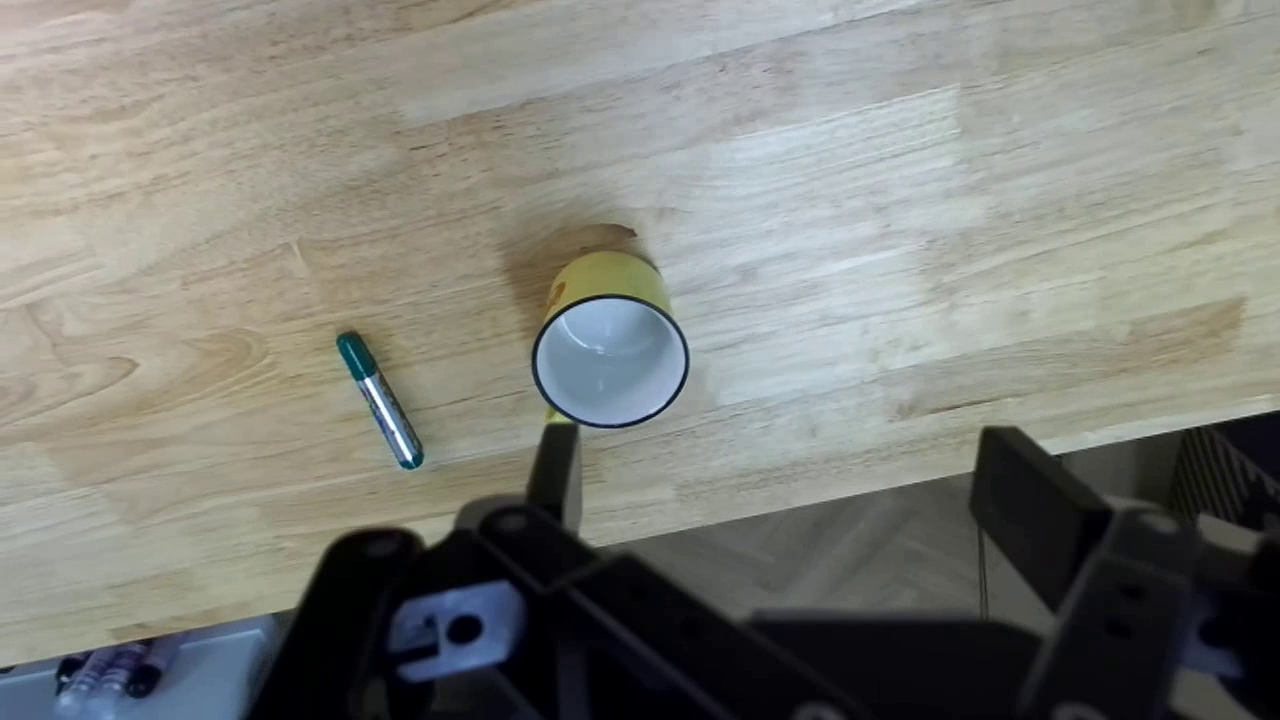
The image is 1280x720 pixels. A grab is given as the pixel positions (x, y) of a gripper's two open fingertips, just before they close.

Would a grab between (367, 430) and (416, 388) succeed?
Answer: Yes

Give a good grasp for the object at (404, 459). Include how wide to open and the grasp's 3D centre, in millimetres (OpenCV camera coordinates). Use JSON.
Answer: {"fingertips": [[361, 403], [408, 391]], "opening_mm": 37, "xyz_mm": [-194, 25, 548]}

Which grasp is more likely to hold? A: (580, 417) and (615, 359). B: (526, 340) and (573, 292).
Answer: A

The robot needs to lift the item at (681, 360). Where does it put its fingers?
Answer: [[551, 265], [598, 305]]

